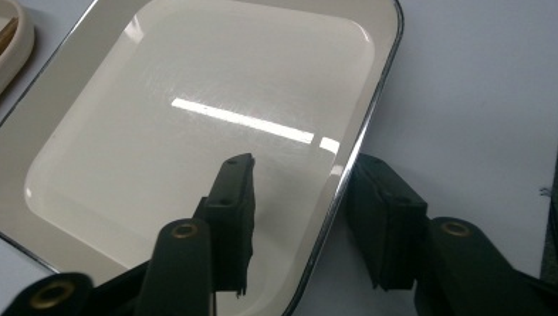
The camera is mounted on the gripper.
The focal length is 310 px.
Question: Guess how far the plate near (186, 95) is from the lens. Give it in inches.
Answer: 5.8 in

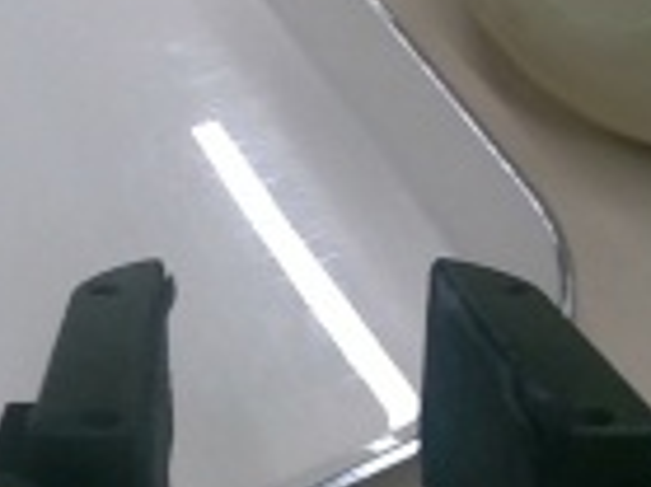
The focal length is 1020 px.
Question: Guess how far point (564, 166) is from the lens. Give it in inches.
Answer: 8.0 in

